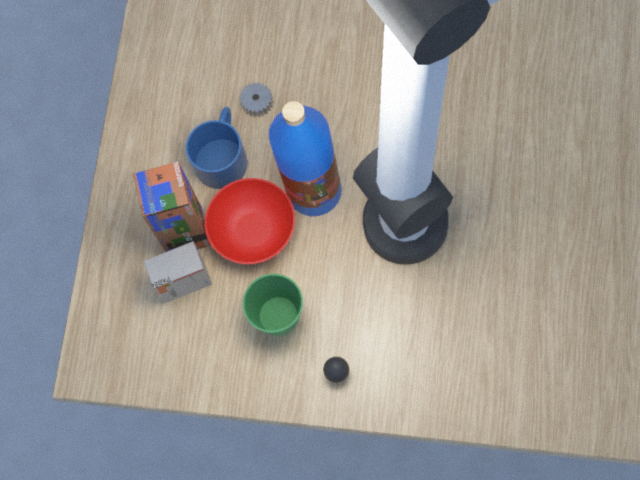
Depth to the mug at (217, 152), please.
Somewhere near 2.15 m.

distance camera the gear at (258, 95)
Roughly 2.16 m from the viewpoint.

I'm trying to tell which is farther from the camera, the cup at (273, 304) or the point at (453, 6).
My answer is the cup at (273, 304).

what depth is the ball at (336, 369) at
Roughly 1.99 m.

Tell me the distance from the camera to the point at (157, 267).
2.01 m, roughly.

